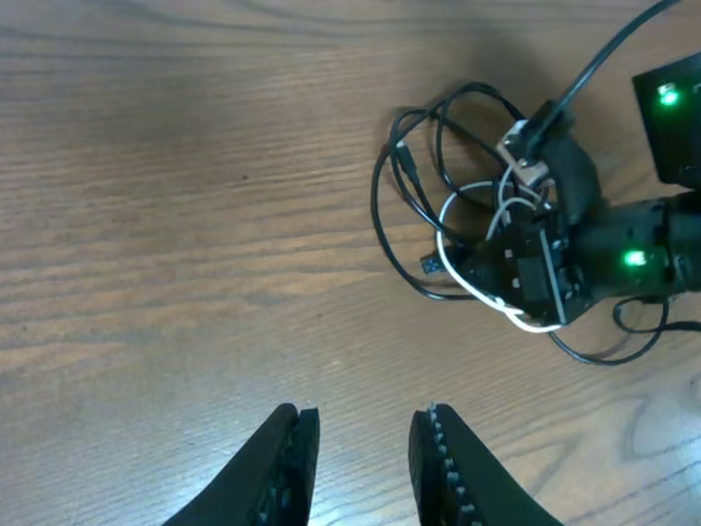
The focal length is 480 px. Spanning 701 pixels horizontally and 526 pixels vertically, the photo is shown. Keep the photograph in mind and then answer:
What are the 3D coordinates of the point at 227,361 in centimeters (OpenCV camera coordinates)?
(-8.3, 6.7, 32.3)

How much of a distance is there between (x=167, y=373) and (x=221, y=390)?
36 mm

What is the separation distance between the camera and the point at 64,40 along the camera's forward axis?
1.074ft

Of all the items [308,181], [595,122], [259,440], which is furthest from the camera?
[595,122]

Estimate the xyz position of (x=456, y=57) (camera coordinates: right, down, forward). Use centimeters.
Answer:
(9.6, -18.6, 42.7)

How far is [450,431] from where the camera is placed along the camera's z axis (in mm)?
79

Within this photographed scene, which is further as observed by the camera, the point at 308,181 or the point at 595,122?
the point at 595,122

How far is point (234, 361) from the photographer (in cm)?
32.4

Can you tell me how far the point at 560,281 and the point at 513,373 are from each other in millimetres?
136

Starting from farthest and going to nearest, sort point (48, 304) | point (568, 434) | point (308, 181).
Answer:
point (568, 434), point (308, 181), point (48, 304)

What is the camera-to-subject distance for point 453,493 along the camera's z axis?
0.069 metres

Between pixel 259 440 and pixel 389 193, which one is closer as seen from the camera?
pixel 259 440

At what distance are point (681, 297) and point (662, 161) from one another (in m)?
0.305

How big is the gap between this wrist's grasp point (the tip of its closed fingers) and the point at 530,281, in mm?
225

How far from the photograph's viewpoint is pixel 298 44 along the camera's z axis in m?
0.381

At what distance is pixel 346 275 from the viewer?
359 mm

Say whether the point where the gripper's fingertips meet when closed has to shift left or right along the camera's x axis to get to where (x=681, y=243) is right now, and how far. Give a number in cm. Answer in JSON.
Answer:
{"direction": "right", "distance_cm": 16.9}

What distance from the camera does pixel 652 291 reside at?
10.23 inches

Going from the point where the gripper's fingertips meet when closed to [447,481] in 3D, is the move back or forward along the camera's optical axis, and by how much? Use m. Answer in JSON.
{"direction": "back", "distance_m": 0.023}

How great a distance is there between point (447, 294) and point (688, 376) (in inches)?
10.72

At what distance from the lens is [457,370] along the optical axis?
373 millimetres

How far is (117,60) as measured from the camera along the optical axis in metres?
0.336

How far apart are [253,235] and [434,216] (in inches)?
5.78

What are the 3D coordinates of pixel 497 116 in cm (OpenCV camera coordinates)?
(13.4, -13.4, 43.0)

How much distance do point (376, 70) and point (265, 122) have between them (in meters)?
0.109

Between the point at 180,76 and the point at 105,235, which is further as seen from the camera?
the point at 180,76

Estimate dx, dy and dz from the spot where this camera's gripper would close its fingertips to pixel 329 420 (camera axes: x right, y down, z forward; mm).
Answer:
(-17, 77, 241)
